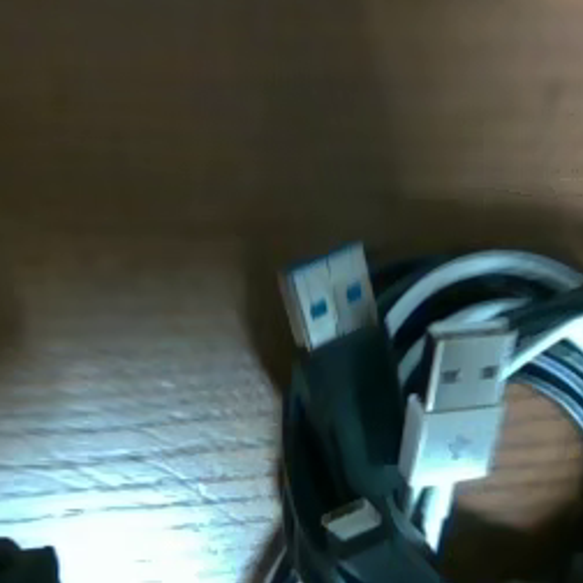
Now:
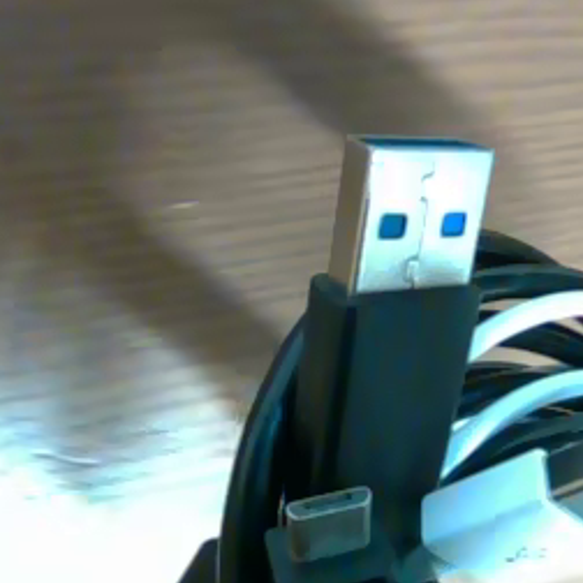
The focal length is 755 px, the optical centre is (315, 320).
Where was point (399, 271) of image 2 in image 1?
moved
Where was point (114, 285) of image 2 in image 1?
hidden
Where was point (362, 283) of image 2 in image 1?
moved
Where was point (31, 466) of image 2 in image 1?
hidden
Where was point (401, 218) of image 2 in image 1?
moved
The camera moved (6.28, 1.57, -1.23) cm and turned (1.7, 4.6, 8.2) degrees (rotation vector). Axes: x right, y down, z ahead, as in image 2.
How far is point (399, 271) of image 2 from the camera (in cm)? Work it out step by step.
Same point in image 1: it moved, so can't triangulate
Estimated depth ≈ 7.3 cm
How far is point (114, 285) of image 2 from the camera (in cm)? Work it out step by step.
Same point in image 1: hidden, so can't triangulate
Estimated depth ≈ 16.3 cm
